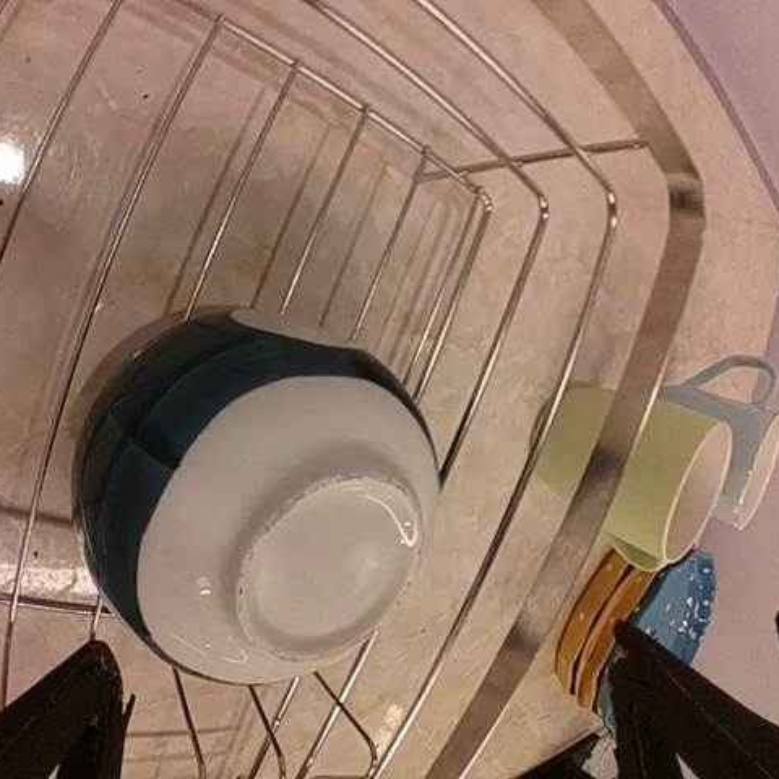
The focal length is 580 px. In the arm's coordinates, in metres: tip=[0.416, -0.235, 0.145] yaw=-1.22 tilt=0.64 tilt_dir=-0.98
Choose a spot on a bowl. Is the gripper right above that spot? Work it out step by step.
Bowl: pixel (255, 466)
Spot straight below the gripper: (260, 572)
Offset right in the picture ≈ 0.005 m
Offset up in the picture ≈ 0.023 m
Picture right, in the arm's axes = (cos(yaw), sin(yaw)) = (cos(-1.22), sin(-1.22)) = (0.344, -0.939)
Picture up, in the arm's axes = (-sin(yaw), cos(yaw)) = (0.939, 0.344)
Move = offset right * picture right + offset up * picture up = 0.005 * (0.344, -0.939) + 0.023 * (0.939, 0.344) = (0.023, 0.003) m
Goal = tip + move = (0.416, -0.235) + (0.023, 0.003) = (0.439, -0.232) m
Length of the move = sqrt(0.023^2 + 0.003^2) = 0.023 m
Lined up (within 0.02 m)? 0.023 >= 0.02, so no
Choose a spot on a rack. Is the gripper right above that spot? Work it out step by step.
Rack: pixel (390, 299)
Spot straight below the gripper: (260, 572)
Offset right in the picture ≈ 0.108 m
Offset up in the picture ≈ 0.040 m
Picture right, in the arm's axes = (cos(yaw), sin(yaw)) = (cos(-1.22), sin(-1.22)) = (0.344, -0.939)
Picture up, in the arm's axes = (-sin(yaw), cos(yaw)) = (0.939, 0.344)
Move = offset right * picture right + offset up * picture up = 0.108 * (0.344, -0.939) + 0.040 * (0.939, 0.344) = (0.075, -0.088) m
Goal = tip + move = (0.416, -0.235) + (0.075, -0.088) = (0.491, -0.323) m
Length of the move = sqrt(0.075^2 + (-0.088)^2) = 0.116 m
Lined up (within 0.02 m)? 0.116 >= 0.02, so no
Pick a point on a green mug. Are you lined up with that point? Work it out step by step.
Green mug: pixel (674, 474)
Spot straight below the gripper: (260, 572)
Offset right in the picture ≈ 0.207 m
Offset up in the picture ≈ -0.040 m (measured in the arm's xy plane; from this camera angle, the point appears above the landing spot)
Picture right, in the arm's axes = (cos(yaw), sin(yaw)) = (cos(-1.22), sin(-1.22)) = (0.344, -0.939)
Picture up, in the arm's axes = (-sin(yaw), cos(yaw)) = (0.939, 0.344)
Move = offset right * picture right + offset up * picture up = 0.207 * (0.344, -0.939) + (-0.040) * (0.939, 0.344) = (0.034, -0.208) m
Goal = tip + move = (0.416, -0.235) + (0.034, -0.208) = (0.450, -0.443) m
Length of the move = sqrt(0.034^2 + (-0.208)^2) = 0.211 m
Lined up (within 0.02 m)? 0.211 >= 0.02, so no
